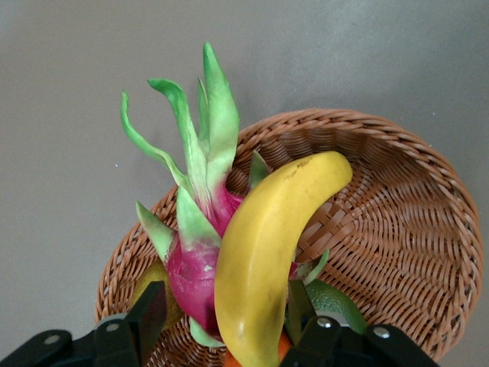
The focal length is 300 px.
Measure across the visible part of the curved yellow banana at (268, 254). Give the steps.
True size ≈ 12.6 cm
Endpoints: (231, 352), (306, 156)
Apparent size = √((306 − 231)² + (352 − 156)²) = 210 px
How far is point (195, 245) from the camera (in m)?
0.171
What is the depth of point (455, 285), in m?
0.225
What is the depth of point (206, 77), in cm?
17.6
